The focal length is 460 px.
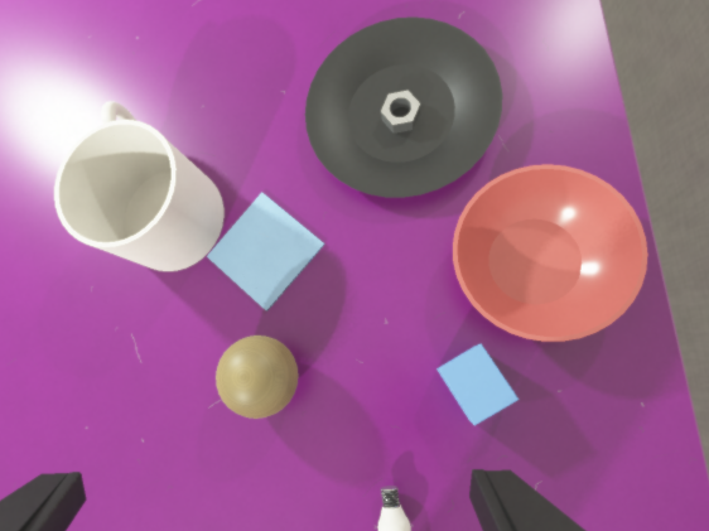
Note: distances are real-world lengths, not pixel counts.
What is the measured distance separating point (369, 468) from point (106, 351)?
9.05 inches

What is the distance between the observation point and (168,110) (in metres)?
0.407

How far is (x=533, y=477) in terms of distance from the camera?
309 millimetres

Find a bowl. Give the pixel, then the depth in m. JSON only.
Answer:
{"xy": [550, 252], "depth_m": 0.336}

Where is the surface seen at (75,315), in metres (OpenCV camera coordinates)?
(-0.236, 0.043, 0.377)

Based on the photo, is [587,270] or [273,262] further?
[273,262]

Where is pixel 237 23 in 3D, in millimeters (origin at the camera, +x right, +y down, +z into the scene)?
(-104, -214, 417)

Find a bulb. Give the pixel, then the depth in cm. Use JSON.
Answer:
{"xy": [392, 519], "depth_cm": 29.7}

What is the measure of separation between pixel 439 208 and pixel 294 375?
0.537 ft

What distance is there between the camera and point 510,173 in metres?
0.320

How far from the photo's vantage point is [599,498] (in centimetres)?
30.2

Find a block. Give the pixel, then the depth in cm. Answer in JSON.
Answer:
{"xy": [477, 384], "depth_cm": 29.5}

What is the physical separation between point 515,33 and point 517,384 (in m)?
0.268

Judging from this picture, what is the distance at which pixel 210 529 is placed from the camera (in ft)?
1.072

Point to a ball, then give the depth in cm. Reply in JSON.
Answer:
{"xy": [256, 376], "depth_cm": 29.1}

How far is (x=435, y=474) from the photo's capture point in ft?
1.039

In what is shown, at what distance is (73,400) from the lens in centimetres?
36.1

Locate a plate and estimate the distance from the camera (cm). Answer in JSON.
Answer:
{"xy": [432, 78], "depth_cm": 37.6}

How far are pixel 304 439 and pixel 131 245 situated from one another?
182mm

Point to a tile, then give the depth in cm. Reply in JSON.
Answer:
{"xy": [265, 251], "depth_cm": 36.4}

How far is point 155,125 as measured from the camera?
15.98 inches
